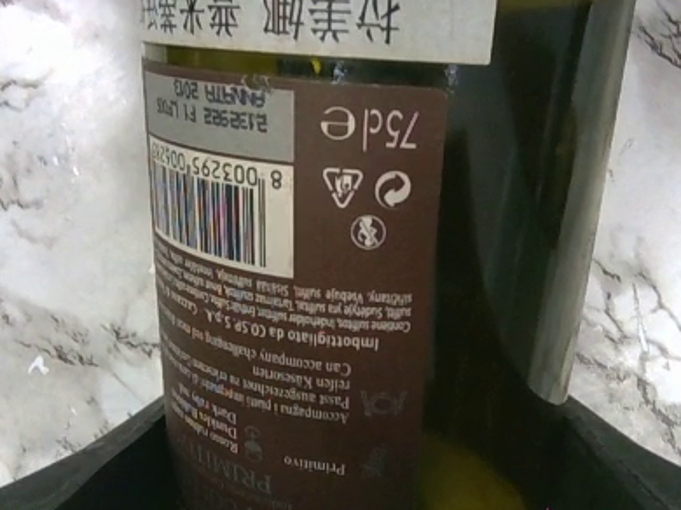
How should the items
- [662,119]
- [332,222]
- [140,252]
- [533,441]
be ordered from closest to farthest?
[332,222]
[533,441]
[662,119]
[140,252]

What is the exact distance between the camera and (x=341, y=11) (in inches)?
2.98

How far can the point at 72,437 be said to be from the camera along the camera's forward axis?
0.660 ft

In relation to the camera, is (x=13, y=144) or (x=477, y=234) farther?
(x=13, y=144)

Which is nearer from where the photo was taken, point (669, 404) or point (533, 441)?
point (533, 441)

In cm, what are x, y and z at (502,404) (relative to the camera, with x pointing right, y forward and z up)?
(2.4, 9.7, -2.2)

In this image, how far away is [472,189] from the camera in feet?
0.272

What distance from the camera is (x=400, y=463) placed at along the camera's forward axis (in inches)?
3.65

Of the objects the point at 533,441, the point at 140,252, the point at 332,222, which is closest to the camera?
the point at 332,222

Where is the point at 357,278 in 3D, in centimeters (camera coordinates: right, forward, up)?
(0.2, 8.4, -0.3)

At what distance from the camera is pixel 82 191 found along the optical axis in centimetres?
19.9

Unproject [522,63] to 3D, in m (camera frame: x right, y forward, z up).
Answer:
(0.021, 0.080, 0.022)

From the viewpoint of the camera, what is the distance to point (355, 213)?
8.2cm

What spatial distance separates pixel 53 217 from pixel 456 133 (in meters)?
0.153

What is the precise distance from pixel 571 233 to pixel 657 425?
10.1cm

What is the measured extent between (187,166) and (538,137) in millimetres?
44

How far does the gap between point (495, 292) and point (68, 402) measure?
15.4 cm

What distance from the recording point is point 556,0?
0.261ft

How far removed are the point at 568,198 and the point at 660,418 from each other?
0.107 meters

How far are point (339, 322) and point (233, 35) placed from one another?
0.116ft

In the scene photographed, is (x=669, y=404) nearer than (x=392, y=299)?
No

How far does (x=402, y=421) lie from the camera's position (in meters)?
0.091

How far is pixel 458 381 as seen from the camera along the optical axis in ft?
0.301
